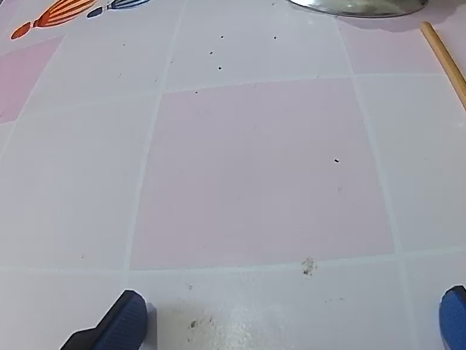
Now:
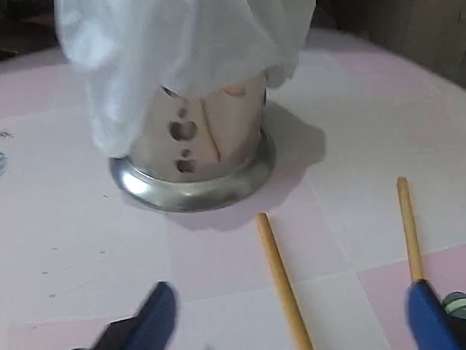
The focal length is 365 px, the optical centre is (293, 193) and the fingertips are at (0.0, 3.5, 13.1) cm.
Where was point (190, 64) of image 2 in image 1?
out of view
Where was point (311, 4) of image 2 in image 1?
out of view
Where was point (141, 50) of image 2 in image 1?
out of view
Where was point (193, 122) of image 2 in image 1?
out of view
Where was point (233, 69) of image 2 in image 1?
out of view
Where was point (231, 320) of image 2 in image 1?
[410, 90]
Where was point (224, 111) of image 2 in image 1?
out of view
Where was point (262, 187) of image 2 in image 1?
[419, 11]
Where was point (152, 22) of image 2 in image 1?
out of view
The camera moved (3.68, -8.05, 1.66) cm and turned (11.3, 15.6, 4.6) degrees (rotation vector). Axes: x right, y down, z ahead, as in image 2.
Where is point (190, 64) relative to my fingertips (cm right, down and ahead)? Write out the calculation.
Match in image 1: out of view, so can't triangulate
Estimated depth ~ 13.9 cm
Right of the camera ~ -4.2 cm
Down from the camera ~ -5.3 cm
From the fingertips = (right, down, depth) - fingertips = (-4.2, -5.3, 13.9) - (0.0, 3.5, 13.1) = (-4.2, -8.8, 0.8) cm
Between the fingers? no
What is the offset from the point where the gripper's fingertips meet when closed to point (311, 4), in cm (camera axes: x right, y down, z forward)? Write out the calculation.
Match in image 1: out of view, so can't triangulate
Estimated depth ~ 17.6 cm
Right of the camera ~ 1.0 cm
Down from the camera ~ -10.1 cm
From the fingertips = (right, down, depth) - fingertips = (1.0, -10.1, 17.6) - (0.0, 3.5, 13.1) = (1.0, -13.6, 4.5) cm
Between the fingers? no
